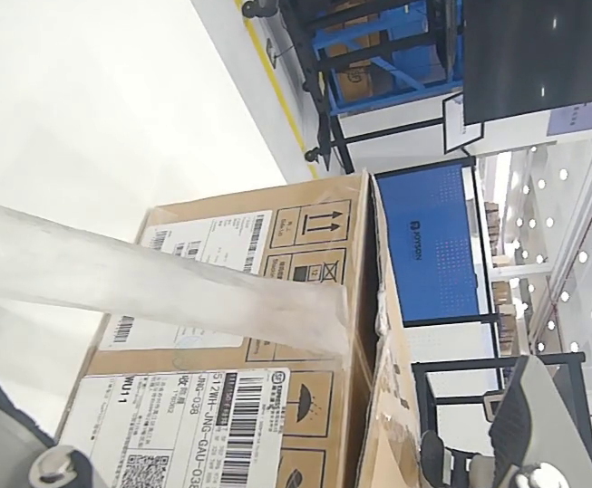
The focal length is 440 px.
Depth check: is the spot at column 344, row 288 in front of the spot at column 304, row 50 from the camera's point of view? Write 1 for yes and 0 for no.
1

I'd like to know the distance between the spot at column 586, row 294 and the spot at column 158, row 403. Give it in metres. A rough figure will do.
6.55

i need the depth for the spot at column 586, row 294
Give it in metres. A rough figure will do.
5.48

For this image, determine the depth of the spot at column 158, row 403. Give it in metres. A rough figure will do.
0.21

